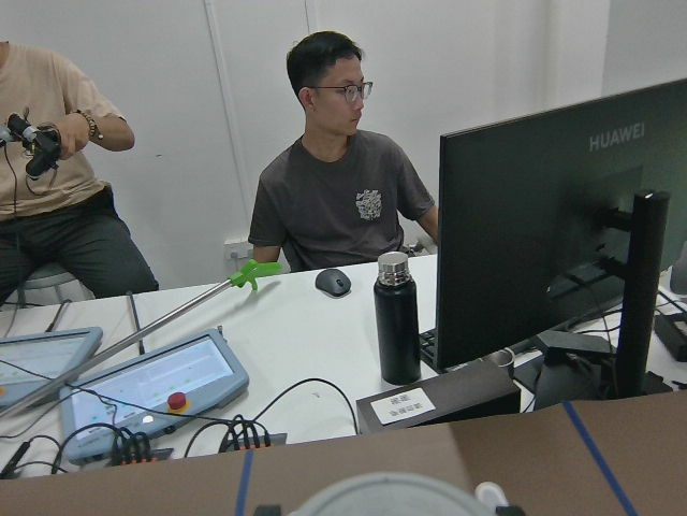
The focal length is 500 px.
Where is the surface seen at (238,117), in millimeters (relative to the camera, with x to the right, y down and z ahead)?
(-487, -637, 2281)

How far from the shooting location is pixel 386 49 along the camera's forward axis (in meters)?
2.234

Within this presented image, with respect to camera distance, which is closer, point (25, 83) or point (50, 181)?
point (25, 83)

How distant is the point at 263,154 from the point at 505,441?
199.8 cm

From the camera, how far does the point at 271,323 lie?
1075 millimetres

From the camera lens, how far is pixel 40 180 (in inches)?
59.87

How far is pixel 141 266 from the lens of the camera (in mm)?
1520

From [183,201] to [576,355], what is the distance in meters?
2.034

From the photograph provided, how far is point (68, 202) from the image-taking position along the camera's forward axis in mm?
1577

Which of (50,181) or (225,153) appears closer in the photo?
(50,181)

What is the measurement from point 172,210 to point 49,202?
2.906 ft

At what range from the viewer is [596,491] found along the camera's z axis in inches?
20.04

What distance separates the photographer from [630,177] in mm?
670

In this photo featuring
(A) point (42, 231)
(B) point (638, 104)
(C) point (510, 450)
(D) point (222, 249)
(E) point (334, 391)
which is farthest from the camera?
(D) point (222, 249)

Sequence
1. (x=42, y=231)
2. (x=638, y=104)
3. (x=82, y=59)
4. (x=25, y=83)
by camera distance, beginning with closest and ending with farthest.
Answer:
(x=638, y=104), (x=25, y=83), (x=42, y=231), (x=82, y=59)

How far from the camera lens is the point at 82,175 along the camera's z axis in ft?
5.293

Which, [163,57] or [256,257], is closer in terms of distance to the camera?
[256,257]

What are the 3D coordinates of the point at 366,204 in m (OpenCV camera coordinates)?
(0.065, -0.155, 1.495)

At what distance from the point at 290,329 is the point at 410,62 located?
1659 mm

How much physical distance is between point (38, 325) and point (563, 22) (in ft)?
6.508

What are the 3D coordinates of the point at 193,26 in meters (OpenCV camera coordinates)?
(-0.644, -0.979, 2.113)

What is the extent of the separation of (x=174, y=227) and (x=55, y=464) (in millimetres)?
1826

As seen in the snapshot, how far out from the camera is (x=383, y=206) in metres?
1.511
